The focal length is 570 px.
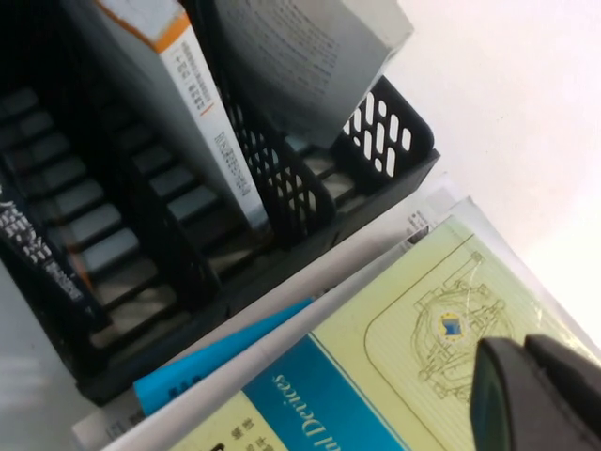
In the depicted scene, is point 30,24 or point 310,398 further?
point 30,24

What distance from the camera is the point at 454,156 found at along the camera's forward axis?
0.515 meters

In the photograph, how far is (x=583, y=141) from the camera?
545 millimetres

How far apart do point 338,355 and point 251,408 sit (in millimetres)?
55

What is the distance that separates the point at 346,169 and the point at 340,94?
0.347 feet

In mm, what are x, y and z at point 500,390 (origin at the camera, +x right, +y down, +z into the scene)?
(33, 24, 92)

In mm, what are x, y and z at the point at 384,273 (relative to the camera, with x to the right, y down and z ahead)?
(52, 21, 337)

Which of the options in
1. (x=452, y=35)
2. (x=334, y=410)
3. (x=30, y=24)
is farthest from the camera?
(x=452, y=35)

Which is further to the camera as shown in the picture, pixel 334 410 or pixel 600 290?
pixel 600 290

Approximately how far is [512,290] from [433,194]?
0.166 m

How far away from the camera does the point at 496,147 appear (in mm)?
526

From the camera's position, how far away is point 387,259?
0.357m

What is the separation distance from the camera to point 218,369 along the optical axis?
1.020ft

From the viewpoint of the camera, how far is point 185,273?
38.2 cm

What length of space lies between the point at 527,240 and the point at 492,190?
53 millimetres

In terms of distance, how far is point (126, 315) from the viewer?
0.392 meters

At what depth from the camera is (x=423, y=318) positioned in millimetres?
328

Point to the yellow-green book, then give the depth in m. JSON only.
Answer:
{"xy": [423, 329], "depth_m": 0.325}
